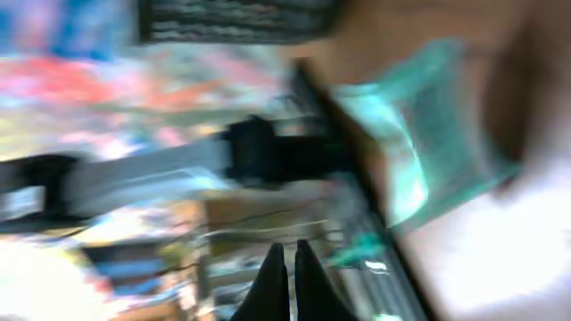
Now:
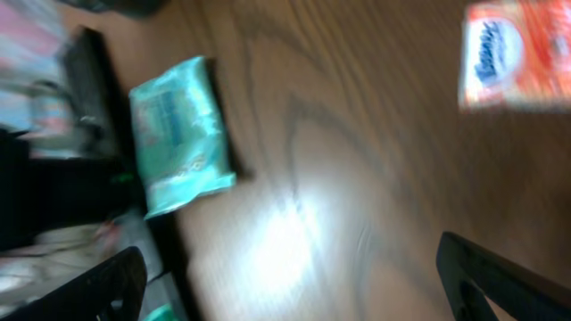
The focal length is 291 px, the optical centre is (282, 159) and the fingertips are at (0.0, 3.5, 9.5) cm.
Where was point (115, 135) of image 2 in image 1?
[329, 120]
